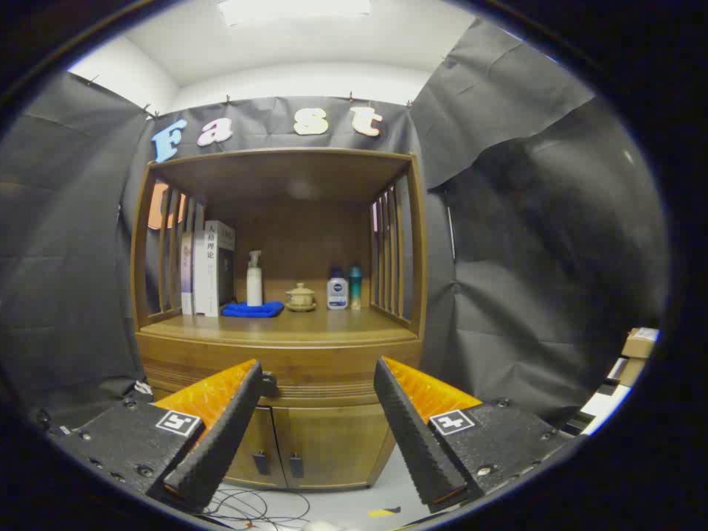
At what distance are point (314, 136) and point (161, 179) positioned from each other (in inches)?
35.50

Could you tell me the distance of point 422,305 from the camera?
1.295 ft

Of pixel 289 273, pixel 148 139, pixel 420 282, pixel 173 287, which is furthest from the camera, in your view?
pixel 148 139

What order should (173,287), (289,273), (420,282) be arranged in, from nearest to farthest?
(420,282)
(173,287)
(289,273)

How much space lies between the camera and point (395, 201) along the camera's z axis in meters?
0.513

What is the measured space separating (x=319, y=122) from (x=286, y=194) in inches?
31.50

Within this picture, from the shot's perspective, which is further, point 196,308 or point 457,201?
point 457,201

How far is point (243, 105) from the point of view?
1010 mm

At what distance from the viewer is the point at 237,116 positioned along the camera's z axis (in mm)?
1004

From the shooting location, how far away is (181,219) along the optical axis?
49.7 cm

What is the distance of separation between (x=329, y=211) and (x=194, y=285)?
0.472 meters

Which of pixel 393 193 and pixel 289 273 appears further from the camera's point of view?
pixel 289 273

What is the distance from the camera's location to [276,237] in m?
0.696

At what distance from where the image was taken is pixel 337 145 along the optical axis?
1062mm

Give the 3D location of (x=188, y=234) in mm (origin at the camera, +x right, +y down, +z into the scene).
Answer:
(-413, -94, 488)

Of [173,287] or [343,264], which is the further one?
[343,264]

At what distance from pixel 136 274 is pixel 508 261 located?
3.709ft

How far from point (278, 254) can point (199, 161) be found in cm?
40.5

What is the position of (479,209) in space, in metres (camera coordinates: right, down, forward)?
(0.567, -0.280, 0.921)

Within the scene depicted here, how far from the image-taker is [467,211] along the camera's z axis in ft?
3.234

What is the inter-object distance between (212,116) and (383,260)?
1438 mm

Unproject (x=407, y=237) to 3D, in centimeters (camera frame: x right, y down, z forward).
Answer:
(19.4, -11.6, 83.4)

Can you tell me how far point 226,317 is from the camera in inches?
19.71
